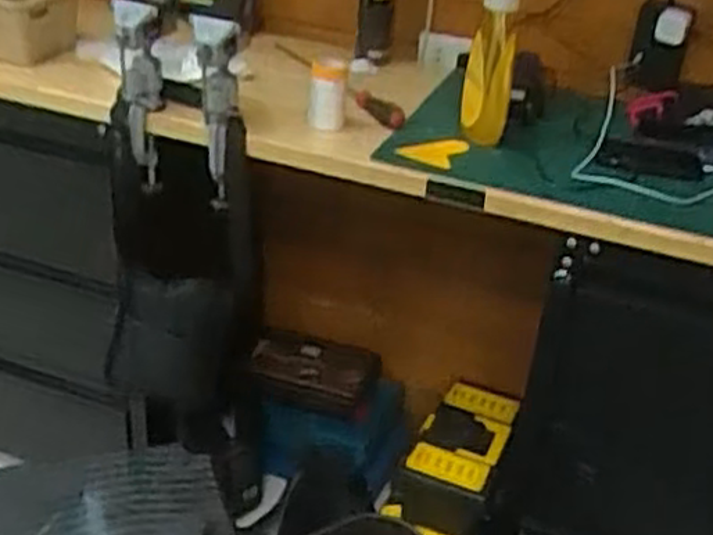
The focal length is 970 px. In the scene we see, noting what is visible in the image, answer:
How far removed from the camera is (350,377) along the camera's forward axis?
196.7cm

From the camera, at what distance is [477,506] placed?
1638 mm

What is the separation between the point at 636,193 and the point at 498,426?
65.8cm

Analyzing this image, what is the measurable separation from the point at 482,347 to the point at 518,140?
55.0cm

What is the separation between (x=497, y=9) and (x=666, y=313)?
18.19 inches

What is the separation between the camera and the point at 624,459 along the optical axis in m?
1.454

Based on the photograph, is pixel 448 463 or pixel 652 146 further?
pixel 448 463

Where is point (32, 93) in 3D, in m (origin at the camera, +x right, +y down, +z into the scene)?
(-0.495, -0.264, 1.522)

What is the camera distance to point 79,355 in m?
1.741

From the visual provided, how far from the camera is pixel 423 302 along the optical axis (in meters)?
1.903

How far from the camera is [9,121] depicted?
1.556 meters

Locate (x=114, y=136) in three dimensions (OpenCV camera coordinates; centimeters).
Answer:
(-36.1, -19.4, 147.7)

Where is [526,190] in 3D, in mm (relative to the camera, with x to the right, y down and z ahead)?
(230, -103, 1319)

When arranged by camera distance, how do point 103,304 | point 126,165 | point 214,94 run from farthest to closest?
point 103,304
point 126,165
point 214,94

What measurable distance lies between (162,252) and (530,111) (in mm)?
619

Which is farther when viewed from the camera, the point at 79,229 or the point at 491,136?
the point at 79,229

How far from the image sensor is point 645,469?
143.8 centimetres

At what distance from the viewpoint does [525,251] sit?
1612mm

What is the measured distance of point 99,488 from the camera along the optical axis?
138.4 cm

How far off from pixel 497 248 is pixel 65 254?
72.5cm

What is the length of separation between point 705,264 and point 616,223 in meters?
0.123

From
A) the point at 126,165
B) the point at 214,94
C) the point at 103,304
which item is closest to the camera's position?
the point at 214,94

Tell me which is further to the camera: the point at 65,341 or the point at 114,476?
the point at 65,341
